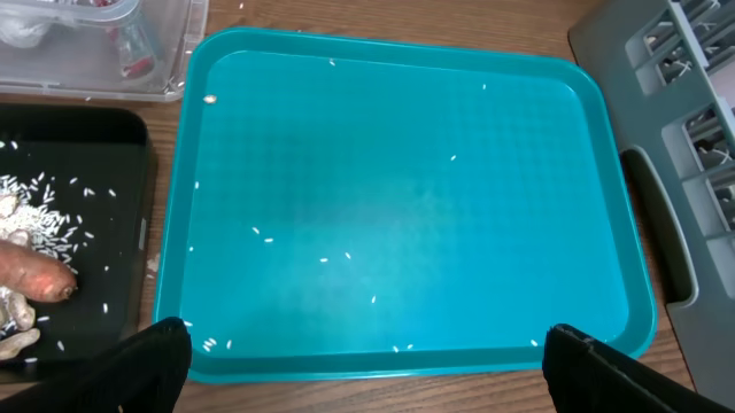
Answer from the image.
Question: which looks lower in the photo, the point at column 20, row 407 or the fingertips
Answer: The point at column 20, row 407

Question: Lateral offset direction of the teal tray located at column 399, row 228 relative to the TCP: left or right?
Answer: Right

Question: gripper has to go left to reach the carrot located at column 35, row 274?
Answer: Yes

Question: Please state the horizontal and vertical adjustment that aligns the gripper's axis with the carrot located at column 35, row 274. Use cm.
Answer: Left by 22.0 cm, down by 7.5 cm

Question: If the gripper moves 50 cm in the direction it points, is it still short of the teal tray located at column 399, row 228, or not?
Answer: No

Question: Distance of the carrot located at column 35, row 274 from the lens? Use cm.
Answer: 24.4 cm

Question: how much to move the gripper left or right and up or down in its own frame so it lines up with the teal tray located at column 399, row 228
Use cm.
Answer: Right by 2.7 cm, down by 8.7 cm

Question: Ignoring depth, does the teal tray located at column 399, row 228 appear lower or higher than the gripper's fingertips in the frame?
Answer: Higher

